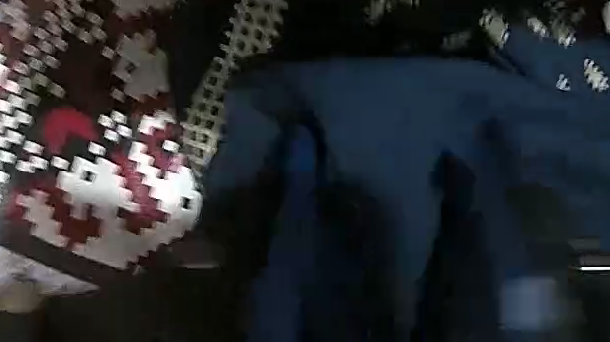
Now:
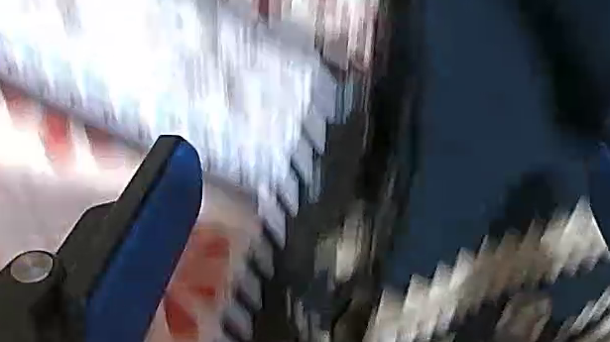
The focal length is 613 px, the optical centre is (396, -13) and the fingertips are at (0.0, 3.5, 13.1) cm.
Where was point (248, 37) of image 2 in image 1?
[60, 279]
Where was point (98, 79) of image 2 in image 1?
out of view
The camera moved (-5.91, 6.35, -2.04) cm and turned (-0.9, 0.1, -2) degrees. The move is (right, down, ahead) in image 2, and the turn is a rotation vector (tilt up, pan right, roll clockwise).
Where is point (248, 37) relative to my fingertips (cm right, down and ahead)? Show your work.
In image 1: (60, 279)
Lens distortion: too large to triangulate
Depth by eye ~ 16.5 cm
Right of the camera = (x - centre x) * depth / focal length = (248 - 396) * 16.5 / 613 = -4.0 cm
Down from the camera = (y - centre y) * depth / focal length = (37 - (-13)) * 16.5 / 613 = 1.3 cm
Offset = (right, down, depth) - fingertips = (-4.0, 1.3, 16.5) - (0.0, 3.5, 13.1) = (-4.0, -2.2, 3.4) cm
If I closed now, would that point be between the fingertips? no
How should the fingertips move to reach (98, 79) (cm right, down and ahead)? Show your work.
In image 1: out of view, so can't triangulate
Depth by eye ~ 13.8 cm
Right of the camera ~ -7.4 cm
Down from the camera ~ 2.3 cm
Offset = (right, down, depth) - fingertips = (-7.4, 2.3, 13.8) - (0.0, 3.5, 13.1) = (-7.4, -1.2, 0.7) cm
If I closed now, would that point be between the fingertips? no
